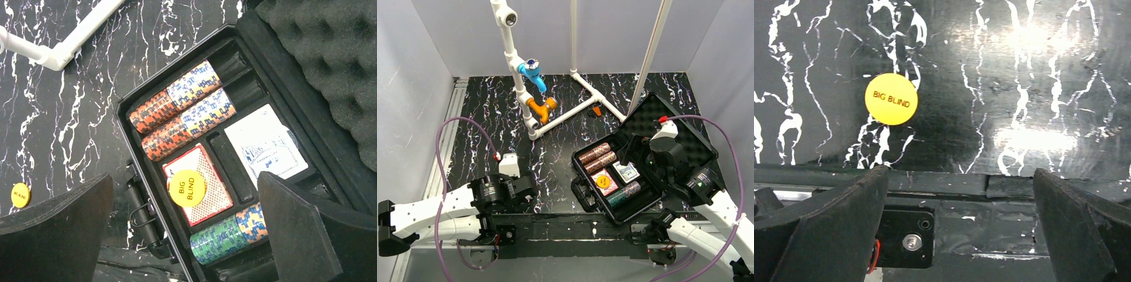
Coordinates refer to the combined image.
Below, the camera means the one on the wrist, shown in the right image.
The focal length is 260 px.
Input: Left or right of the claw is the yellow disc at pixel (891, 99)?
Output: Left.
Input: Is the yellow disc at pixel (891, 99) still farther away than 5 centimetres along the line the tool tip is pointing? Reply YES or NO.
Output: YES.
